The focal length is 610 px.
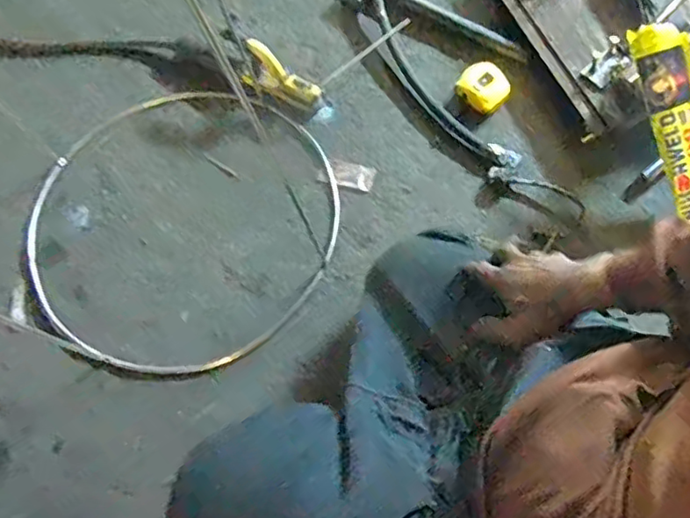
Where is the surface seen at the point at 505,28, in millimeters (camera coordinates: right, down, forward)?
(249, -357, 908)

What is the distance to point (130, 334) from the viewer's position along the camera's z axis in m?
0.848

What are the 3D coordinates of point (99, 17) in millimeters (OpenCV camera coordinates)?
(-382, -386, 1045)

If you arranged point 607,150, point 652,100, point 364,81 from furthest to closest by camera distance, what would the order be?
point 364,81 > point 607,150 > point 652,100

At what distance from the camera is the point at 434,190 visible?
86.9cm

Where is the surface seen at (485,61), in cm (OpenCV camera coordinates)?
(21.4, -30.1, 89.8)

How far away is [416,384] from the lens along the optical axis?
1.895 ft

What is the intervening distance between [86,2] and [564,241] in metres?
0.836

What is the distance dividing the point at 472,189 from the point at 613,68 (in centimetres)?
27.0

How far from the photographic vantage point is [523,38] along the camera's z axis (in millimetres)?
894

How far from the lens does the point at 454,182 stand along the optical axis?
2.844 feet

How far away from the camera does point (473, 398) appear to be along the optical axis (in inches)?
20.95

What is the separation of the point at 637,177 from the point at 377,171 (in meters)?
0.374

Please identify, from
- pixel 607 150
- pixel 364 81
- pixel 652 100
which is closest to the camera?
pixel 652 100

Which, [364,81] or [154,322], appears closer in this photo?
[154,322]

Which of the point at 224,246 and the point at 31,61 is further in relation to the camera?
the point at 31,61

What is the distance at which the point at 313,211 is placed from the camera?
0.870 m

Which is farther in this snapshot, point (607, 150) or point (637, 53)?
point (607, 150)

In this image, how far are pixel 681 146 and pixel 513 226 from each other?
245mm

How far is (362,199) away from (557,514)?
575 millimetres

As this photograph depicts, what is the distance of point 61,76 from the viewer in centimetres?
100.1

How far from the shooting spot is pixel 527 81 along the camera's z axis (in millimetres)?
876

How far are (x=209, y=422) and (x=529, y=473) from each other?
1.635 ft
